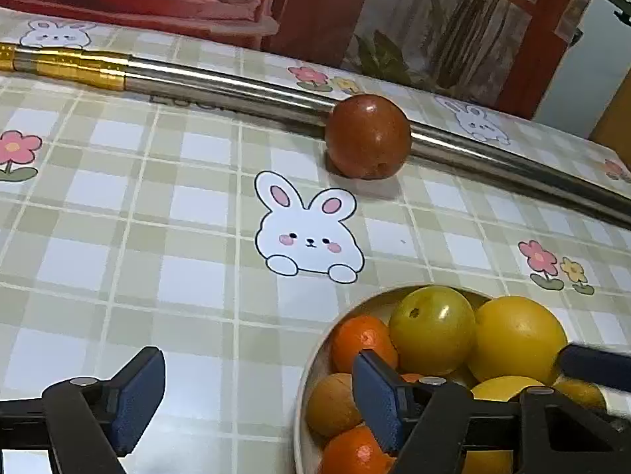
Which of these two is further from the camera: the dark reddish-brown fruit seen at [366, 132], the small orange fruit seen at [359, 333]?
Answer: dark reddish-brown fruit
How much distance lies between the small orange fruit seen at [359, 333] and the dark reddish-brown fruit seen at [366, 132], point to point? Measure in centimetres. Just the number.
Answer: 16.3
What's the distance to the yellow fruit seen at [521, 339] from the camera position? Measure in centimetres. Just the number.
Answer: 21.3
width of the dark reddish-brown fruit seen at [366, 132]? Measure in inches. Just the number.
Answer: 2.4
